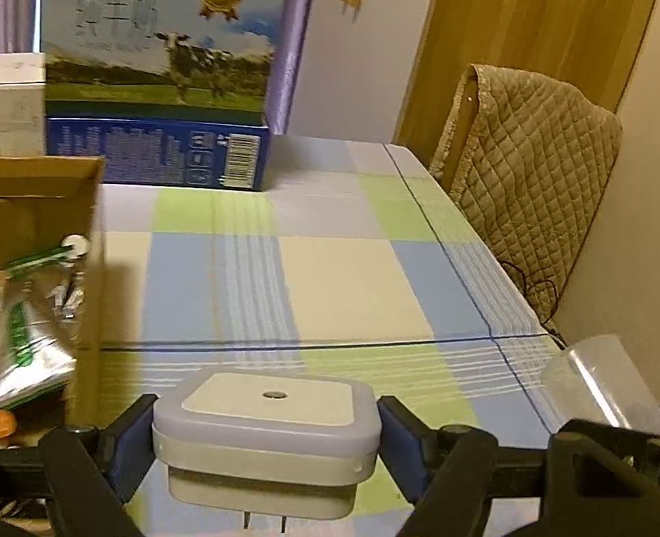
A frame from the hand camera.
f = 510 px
What's the distance between the surface at [57, 22] and the surface at [343, 86]?
80.5 cm
I need to know which is nearer the camera, the surface at [467, 226] or the surface at [343, 86].
The surface at [467, 226]
What is the distance between the camera and the surface at [101, 304]?
43.1 cm
How much distance lies between the surface at [580, 41] and the surface at [467, 226], point to point?
49.7 cm
Judging from the image, how far is the surface at [101, 304] from the surface at [375, 492]?
28.9 cm
